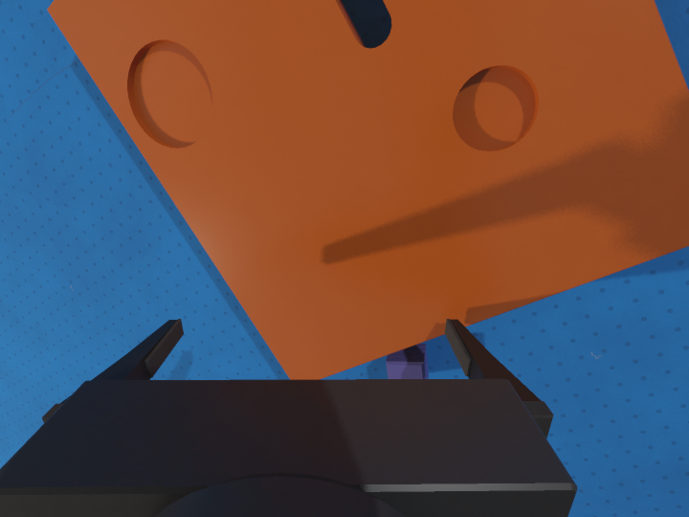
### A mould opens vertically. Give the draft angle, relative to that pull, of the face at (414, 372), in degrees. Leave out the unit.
90

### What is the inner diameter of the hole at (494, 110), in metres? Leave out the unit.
0.03

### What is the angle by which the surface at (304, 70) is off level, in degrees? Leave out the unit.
0

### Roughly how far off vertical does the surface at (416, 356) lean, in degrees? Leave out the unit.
0

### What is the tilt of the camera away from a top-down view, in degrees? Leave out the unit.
24

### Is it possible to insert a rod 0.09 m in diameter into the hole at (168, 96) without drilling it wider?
nope

